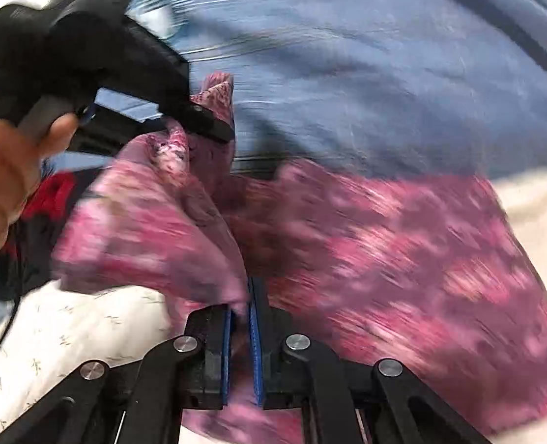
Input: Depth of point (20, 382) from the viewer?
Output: ~17.2 centimetres
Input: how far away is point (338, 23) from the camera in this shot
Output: ~27.6 centimetres
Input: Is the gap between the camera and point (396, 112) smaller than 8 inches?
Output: Nope
